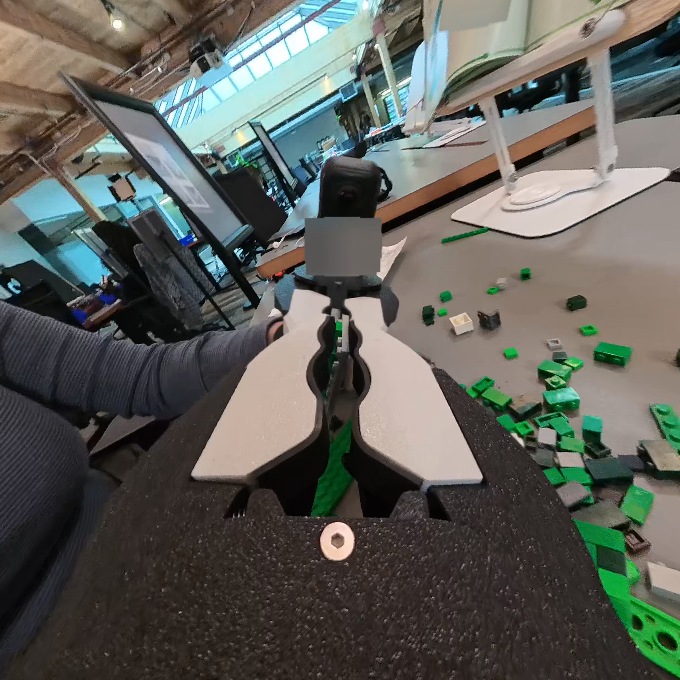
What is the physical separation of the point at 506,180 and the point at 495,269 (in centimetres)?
24.2

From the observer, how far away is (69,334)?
34.1cm

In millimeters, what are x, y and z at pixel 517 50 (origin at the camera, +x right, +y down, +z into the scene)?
(195, -316, 316)

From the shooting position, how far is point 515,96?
2901mm

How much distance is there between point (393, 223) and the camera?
636 mm

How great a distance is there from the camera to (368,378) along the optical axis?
0.297ft

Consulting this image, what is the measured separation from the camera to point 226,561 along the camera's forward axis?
0.047 meters

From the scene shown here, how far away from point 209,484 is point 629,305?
0.971ft

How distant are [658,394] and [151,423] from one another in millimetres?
563

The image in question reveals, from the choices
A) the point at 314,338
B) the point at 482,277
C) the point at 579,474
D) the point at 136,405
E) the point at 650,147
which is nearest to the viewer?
the point at 314,338

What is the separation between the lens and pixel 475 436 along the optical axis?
0.236ft

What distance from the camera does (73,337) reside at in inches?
13.47

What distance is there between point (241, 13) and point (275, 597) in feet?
22.696

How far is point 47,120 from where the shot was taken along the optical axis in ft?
15.100

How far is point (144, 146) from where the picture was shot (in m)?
0.524

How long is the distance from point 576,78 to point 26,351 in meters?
3.904

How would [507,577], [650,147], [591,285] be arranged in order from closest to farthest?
[507,577] < [591,285] < [650,147]

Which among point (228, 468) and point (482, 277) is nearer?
point (228, 468)

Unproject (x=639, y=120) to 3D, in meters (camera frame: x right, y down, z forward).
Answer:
(0.514, -0.376, 0.496)

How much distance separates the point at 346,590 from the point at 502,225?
46.8 centimetres

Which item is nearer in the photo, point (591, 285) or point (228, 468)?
point (228, 468)

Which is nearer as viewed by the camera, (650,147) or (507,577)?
(507,577)

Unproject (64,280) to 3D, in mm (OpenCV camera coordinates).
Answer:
(-2889, -627, 3054)
